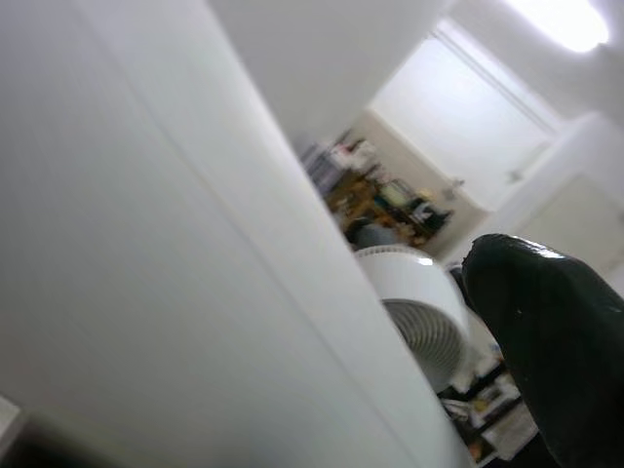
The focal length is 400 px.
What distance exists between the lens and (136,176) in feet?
0.255

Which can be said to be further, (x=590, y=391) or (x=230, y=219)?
(x=230, y=219)

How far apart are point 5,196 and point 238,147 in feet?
0.151

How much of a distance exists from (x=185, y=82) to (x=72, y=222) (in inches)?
1.43

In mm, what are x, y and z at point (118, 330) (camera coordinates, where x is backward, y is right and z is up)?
(-87, -43, -20)

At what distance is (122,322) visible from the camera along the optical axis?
8.6cm

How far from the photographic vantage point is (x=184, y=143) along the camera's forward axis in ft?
0.267

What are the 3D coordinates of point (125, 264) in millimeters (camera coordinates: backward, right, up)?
(-82, -40, -6)

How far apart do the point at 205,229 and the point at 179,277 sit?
0.012 metres

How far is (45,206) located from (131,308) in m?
0.027

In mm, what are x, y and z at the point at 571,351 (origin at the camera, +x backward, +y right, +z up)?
(-64, 42, -19)

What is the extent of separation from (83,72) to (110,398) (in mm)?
73

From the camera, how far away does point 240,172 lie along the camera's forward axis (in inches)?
3.51

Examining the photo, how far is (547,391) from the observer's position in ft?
0.232

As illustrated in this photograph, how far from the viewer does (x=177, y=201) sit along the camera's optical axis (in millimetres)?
82

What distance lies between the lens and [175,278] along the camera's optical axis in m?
0.086

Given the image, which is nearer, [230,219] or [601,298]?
[601,298]

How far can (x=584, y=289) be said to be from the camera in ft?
0.219

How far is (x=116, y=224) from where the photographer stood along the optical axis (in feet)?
0.260
